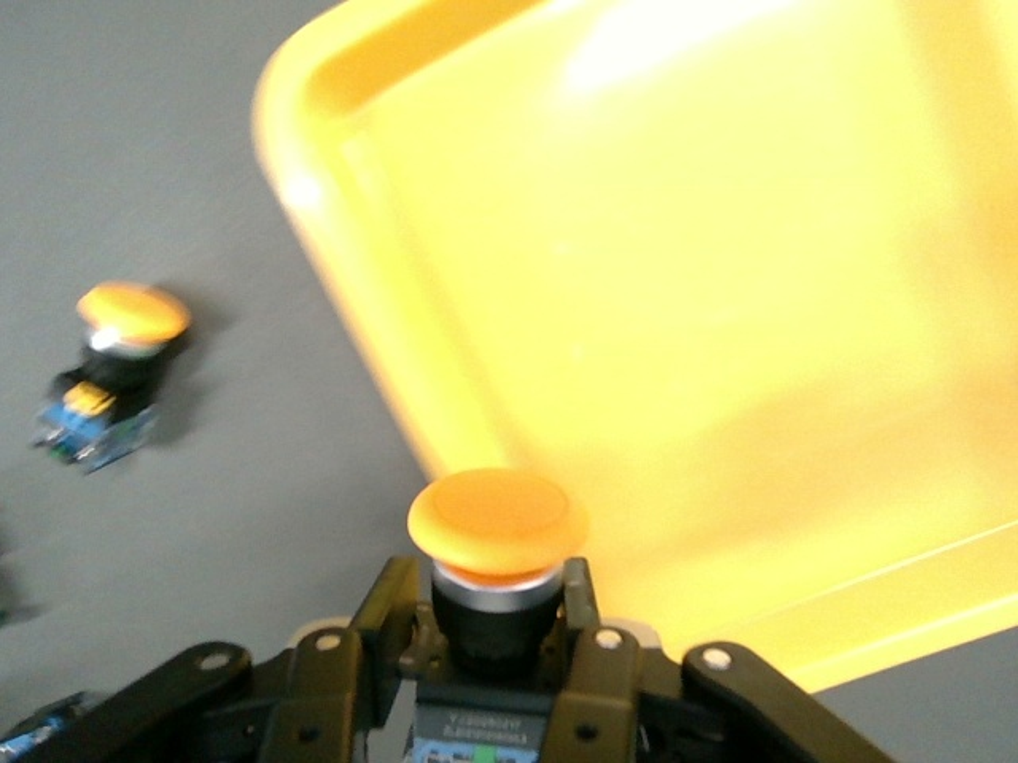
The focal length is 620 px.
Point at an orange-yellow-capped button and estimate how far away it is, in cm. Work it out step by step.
Position in the image: (493, 523)
Edges: (407, 523), (587, 523)
Apparent size = 587 − 407 = 180 px
Real size ≈ 3.8 cm
Distance = focal length × real size / apparent size = 620 × 3.8 / 180 = 13.1 cm
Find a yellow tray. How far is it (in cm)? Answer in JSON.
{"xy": [670, 255], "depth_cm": 25.9}
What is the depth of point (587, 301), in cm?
26.7
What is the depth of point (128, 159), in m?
0.273
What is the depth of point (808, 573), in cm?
28.6
